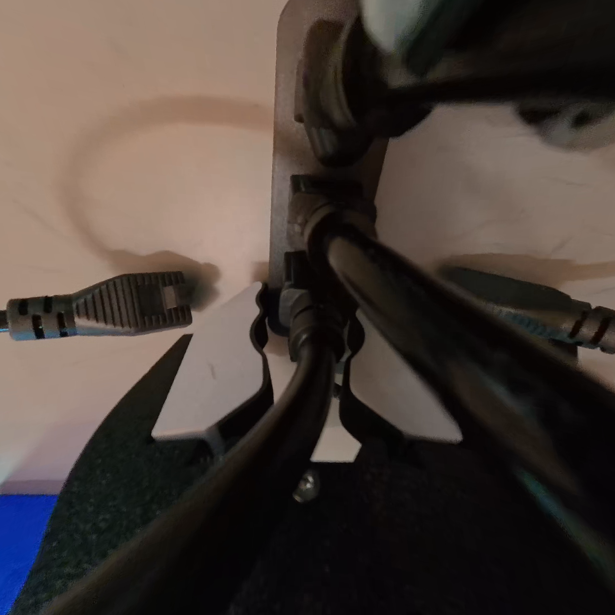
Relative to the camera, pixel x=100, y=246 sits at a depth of 136mm.
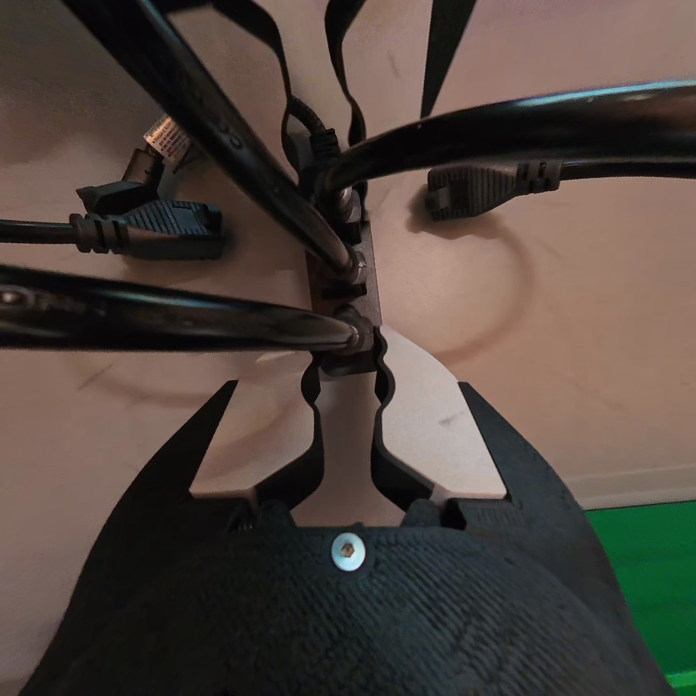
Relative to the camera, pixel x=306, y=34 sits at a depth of 182mm.
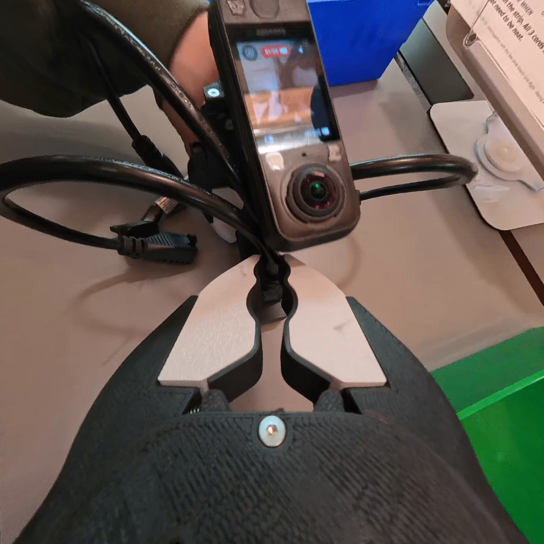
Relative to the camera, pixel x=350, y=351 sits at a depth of 72mm.
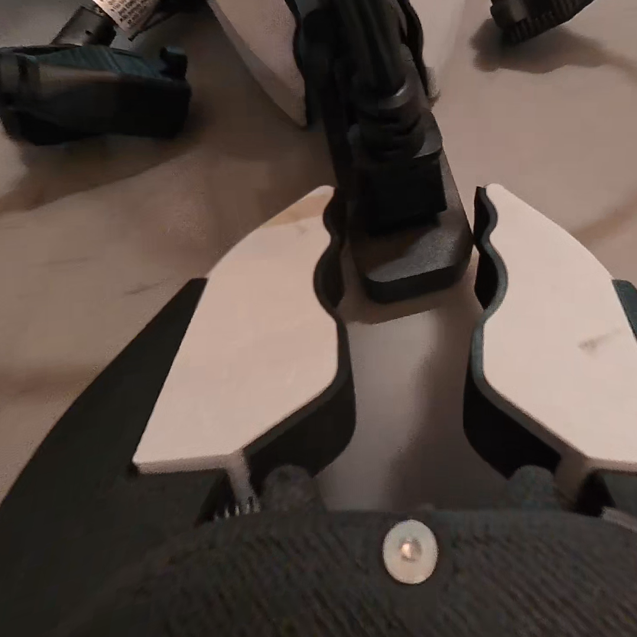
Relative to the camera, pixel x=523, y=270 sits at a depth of 89mm.
